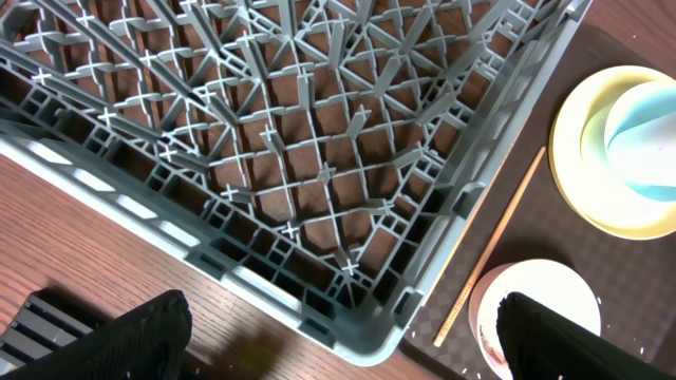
* **the grey rack at x=317, y=158 left or right of hand:** left
* **the chopstick at x=491, y=248 left or right of hand:** right
* **fingertips to the grey rack at x=317, y=158 along approach axis (cm):** 26
